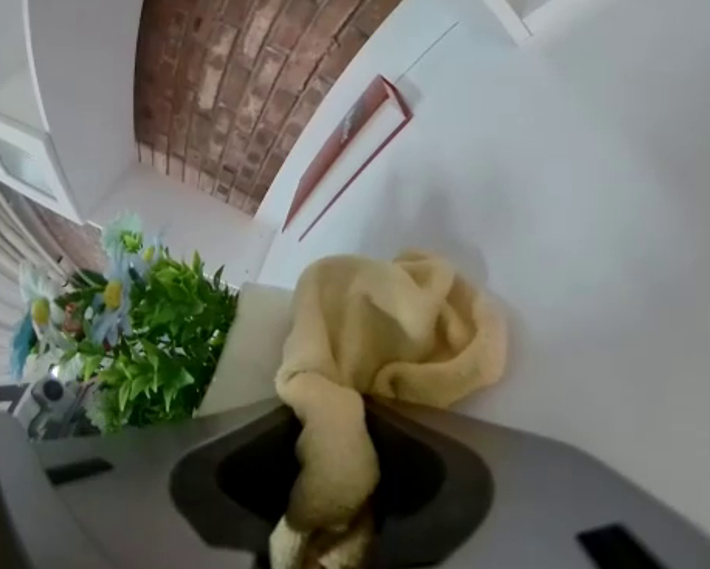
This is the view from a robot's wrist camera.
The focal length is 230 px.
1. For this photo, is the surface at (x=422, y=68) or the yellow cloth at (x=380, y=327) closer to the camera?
yellow cloth at (x=380, y=327)
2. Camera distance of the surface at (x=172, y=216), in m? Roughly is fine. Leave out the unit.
0.53
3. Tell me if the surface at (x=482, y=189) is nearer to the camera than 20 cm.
yep
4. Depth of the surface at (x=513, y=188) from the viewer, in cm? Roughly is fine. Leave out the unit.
10
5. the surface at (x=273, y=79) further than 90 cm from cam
nope
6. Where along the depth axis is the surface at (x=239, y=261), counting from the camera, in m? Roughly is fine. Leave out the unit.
0.62
